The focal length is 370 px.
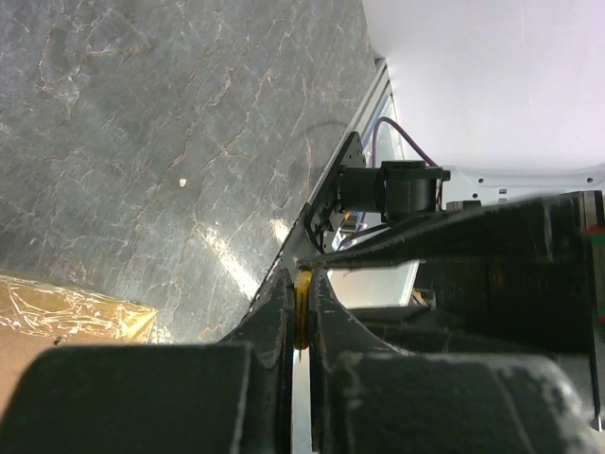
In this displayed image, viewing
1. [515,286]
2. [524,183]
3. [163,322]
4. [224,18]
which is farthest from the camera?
[524,183]

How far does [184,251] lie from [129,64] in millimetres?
140

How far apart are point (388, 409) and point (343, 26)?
1.902 feet

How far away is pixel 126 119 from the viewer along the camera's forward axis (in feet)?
0.802

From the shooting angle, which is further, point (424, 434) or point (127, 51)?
point (127, 51)

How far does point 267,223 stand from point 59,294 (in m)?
0.242

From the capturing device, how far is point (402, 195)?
0.455 meters

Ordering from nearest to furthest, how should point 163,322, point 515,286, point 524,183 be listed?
1. point 515,286
2. point 163,322
3. point 524,183

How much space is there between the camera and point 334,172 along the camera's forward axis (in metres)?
0.515

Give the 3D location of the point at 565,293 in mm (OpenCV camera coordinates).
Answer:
(86, 22, 122)

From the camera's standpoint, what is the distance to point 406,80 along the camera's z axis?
0.700 meters

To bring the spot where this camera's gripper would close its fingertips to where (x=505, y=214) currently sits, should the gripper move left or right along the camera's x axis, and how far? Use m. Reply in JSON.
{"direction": "right", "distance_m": 0.072}

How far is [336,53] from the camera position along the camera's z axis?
50.9cm

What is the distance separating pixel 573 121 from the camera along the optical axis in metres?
0.654

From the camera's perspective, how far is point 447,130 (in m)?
0.764

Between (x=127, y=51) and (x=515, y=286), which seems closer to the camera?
(x=515, y=286)

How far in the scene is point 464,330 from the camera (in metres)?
0.149

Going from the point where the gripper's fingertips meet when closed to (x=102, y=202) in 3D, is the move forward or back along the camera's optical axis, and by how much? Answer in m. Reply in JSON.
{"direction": "forward", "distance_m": 0.086}

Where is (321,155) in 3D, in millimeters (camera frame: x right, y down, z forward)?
(18, -97, 498)

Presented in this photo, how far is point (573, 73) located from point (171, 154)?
64.2 cm

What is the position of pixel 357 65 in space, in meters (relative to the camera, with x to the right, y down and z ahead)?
(0.078, -0.255, 0.580)

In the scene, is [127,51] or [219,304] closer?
[127,51]

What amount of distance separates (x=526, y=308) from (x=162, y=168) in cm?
24.4

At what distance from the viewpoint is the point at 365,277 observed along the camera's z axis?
0.671 metres

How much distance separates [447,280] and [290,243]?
26.8 cm

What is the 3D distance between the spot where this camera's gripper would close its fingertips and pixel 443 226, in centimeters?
6.1

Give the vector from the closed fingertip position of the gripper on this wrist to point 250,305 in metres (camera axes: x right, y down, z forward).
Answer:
(-0.058, 0.061, 0.233)
